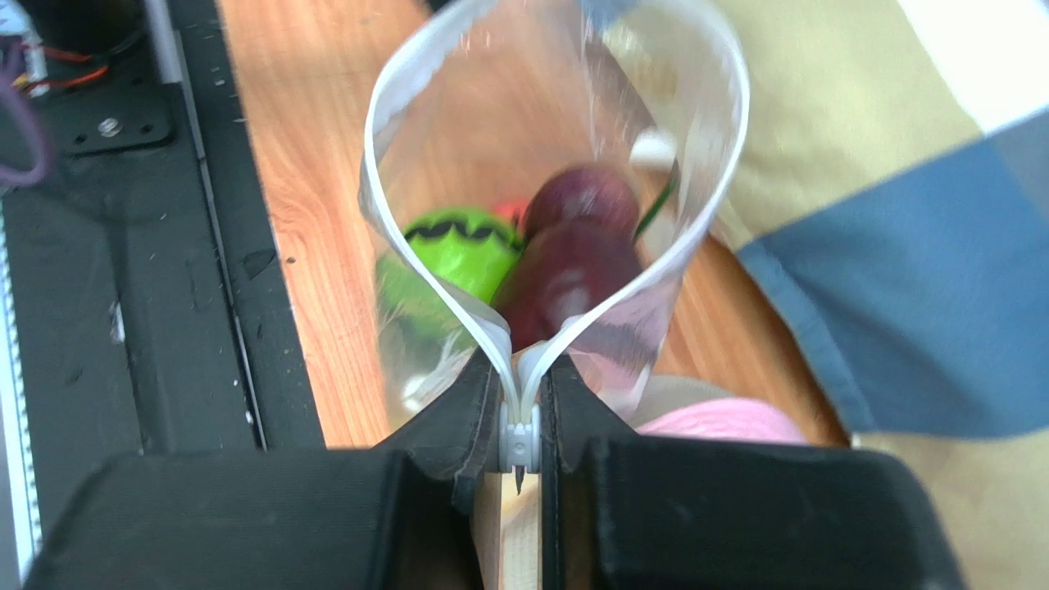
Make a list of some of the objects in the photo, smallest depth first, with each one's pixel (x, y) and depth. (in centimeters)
1. green toy ball: [473, 250], 14.2 cm
2. dark red onion: [601, 194], 14.9 cm
3. pink bowl: [737, 419], 31.5 cm
4. blue and beige cloth: [888, 197], 31.7 cm

